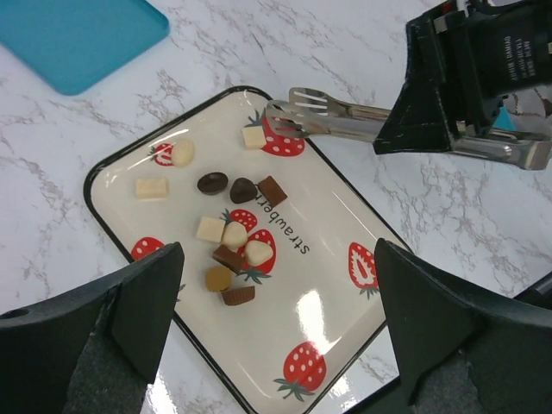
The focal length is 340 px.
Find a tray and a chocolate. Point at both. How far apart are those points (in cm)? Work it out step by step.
Tray: pixel (279, 348), depth ≈ 36.7 cm
Chocolate: pixel (244, 190), depth ≈ 39.7 cm
Gap in the image plane ≈ 17.9 cm
Depth gap = 39.7 - 36.7 = 3.0 cm
Straight-line distance = sqrt(gap in the image plane^2 + depth gap^2) = sqrt(17.9^2 + 3.0^2) = 18.1 cm
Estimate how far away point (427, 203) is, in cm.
47.5
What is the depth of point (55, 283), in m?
0.347
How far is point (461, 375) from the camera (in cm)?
7.9
